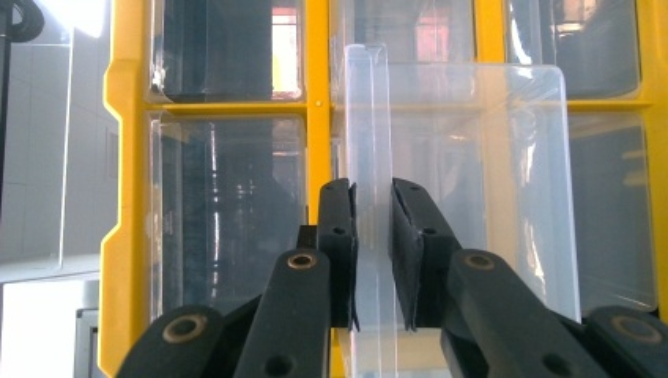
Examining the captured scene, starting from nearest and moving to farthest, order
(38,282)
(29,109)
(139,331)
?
(139,331), (38,282), (29,109)

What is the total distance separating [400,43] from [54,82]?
1.993m

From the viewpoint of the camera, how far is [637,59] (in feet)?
0.631

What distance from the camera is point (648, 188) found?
0.616ft

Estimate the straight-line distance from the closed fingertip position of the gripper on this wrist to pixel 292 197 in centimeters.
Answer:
7.4

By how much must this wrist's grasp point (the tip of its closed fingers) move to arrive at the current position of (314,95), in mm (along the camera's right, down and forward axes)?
(-20, -57, 65)

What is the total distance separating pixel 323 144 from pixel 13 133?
1.983 meters

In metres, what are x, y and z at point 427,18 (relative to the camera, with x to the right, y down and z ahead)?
(0.052, -0.095, 0.189)

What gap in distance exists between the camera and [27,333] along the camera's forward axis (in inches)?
46.35

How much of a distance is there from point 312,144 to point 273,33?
64mm

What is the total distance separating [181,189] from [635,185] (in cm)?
24.6

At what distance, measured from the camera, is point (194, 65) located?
17.8 cm

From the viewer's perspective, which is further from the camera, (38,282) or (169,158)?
(38,282)

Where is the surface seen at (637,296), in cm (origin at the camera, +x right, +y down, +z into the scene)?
(16.5, 5.9, 18.5)

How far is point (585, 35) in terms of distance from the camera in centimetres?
19.4

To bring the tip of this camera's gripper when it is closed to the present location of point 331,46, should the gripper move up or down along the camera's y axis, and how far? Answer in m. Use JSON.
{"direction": "up", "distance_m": 0.083}

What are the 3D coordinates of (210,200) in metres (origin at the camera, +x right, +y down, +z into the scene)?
(-0.064, 0.006, 0.177)

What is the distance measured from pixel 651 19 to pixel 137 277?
301 mm

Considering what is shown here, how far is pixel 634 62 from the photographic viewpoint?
19.2 centimetres

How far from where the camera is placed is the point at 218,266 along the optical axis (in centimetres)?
17.6

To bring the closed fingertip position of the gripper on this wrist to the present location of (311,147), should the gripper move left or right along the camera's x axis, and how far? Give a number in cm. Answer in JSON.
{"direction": "left", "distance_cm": 2.2}

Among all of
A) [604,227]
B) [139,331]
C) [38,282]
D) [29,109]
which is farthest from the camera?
[29,109]

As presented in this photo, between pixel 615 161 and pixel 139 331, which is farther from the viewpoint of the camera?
pixel 615 161

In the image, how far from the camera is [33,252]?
154.6 centimetres

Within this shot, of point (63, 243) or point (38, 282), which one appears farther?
point (63, 243)

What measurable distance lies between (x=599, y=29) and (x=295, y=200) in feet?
0.653

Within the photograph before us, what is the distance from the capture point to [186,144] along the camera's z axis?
0.579 ft
